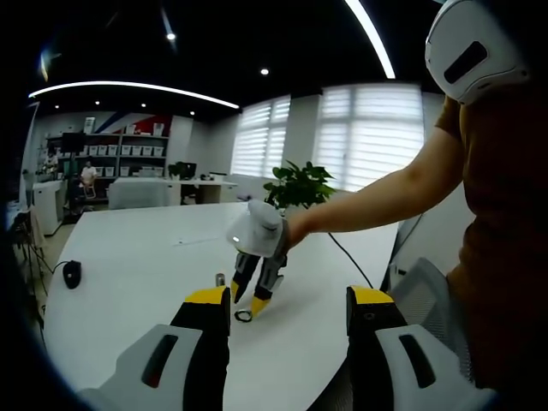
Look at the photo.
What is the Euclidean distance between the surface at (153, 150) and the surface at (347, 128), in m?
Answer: The distance is about 4.109 m.
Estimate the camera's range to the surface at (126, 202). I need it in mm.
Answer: About 1772 mm.
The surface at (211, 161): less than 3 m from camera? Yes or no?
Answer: no
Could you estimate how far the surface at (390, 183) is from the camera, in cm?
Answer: Its depth is about 25.6 cm.
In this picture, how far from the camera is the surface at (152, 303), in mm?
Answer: 254 mm from the camera.
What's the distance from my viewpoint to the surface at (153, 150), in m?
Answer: 3.344 m, roughly.
